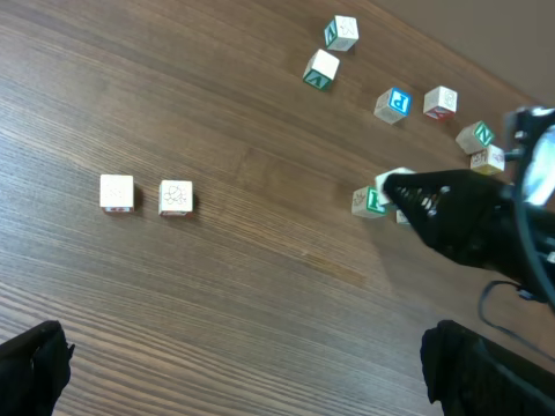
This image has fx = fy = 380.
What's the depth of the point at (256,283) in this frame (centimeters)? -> Close to 40.3 centimeters.
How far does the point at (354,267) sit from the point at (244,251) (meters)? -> roughly 0.137 meters
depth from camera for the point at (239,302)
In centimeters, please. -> I'd say 39.3 centimeters.
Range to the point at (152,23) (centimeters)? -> Roughly 41.2 centimeters.
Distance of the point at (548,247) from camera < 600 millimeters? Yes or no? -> Yes
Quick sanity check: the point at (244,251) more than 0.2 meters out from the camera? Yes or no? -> Yes
